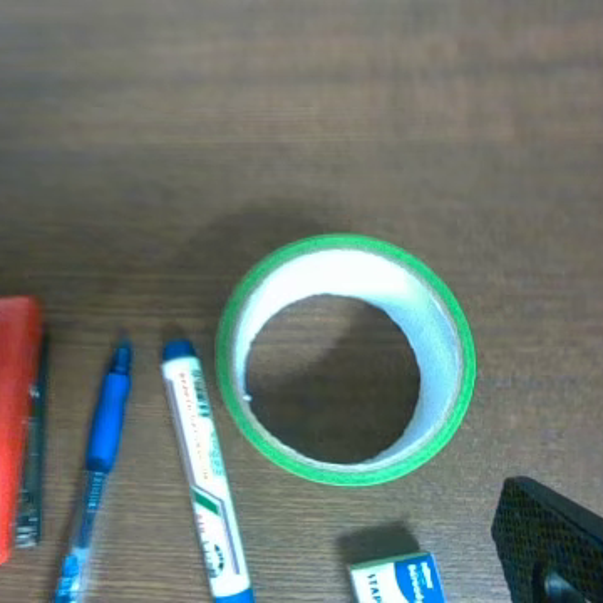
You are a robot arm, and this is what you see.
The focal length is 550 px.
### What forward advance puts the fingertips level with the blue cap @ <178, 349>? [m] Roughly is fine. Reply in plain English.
For the fingertips to be even with the blue cap @ <178, 349>, the arm must advance 0.13 metres.

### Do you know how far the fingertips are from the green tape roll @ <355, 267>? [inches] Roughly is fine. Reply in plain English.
Distance from the claw tips to the green tape roll @ <355, 267> is estimated at 5 inches.

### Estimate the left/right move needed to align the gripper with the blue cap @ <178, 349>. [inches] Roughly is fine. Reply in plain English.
The left/right gap between the gripper fingers and the blue cap @ <178, 349> measures 1 inch left.

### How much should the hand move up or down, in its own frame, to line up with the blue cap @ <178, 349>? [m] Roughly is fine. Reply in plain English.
For the arm to point straight at the blue cap @ <178, 349>, its up/down shift in the gripper frame is 0.05 metres down.

